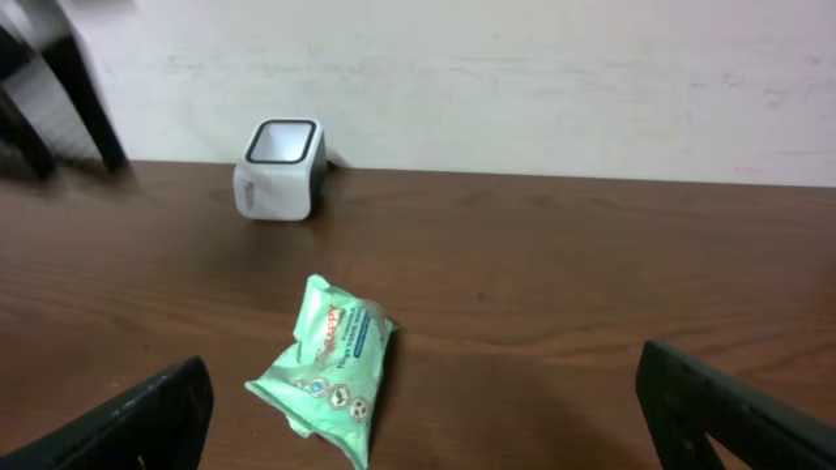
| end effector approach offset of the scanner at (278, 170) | 14.7 inches |
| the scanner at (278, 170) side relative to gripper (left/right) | left |
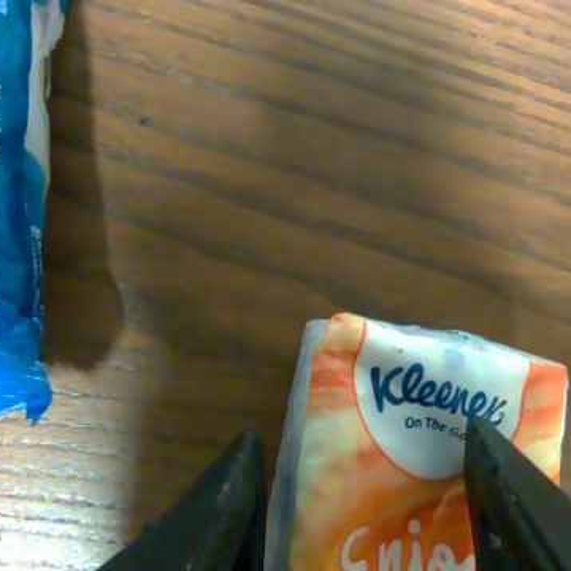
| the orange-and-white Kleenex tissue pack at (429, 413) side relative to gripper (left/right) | right |
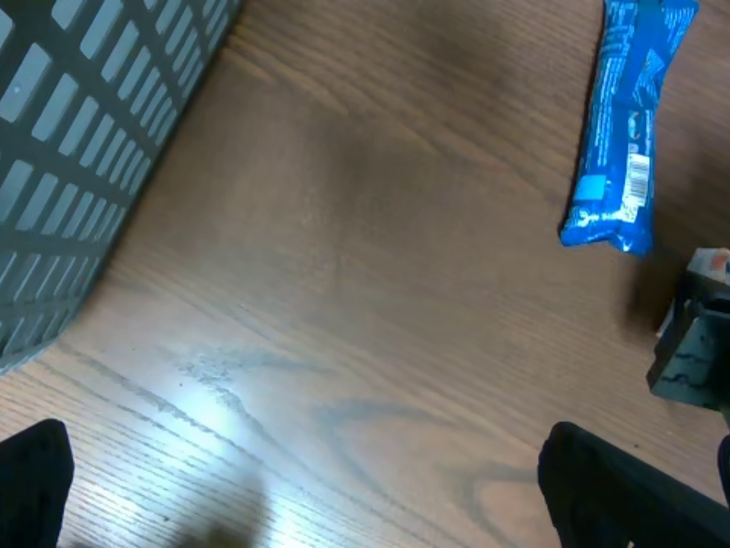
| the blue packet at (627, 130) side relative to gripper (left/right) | right |
